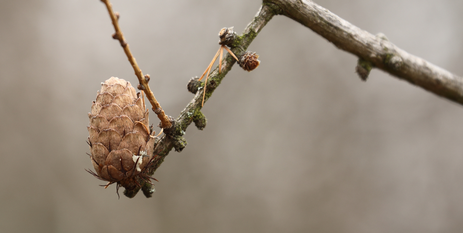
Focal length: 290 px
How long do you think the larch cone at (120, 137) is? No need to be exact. 0.03 metres.
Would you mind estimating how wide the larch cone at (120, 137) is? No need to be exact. 0.02 metres.
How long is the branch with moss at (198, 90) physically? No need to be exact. 0.07 metres.
